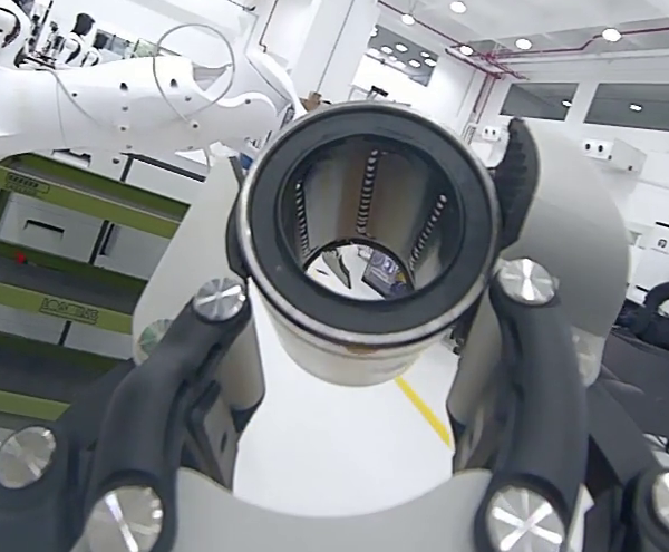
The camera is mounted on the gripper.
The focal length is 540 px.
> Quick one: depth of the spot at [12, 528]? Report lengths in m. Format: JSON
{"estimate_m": 0.07}
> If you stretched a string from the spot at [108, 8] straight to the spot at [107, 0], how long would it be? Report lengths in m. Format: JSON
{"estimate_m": 0.12}
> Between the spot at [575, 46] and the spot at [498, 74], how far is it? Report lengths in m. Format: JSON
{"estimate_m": 1.16}
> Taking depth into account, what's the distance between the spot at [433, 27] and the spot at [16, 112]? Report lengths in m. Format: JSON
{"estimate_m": 7.81}
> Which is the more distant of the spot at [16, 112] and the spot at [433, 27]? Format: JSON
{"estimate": "spot at [433, 27]"}
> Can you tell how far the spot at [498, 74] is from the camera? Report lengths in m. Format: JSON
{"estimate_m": 7.64}
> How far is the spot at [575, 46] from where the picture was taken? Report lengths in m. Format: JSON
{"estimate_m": 7.05}
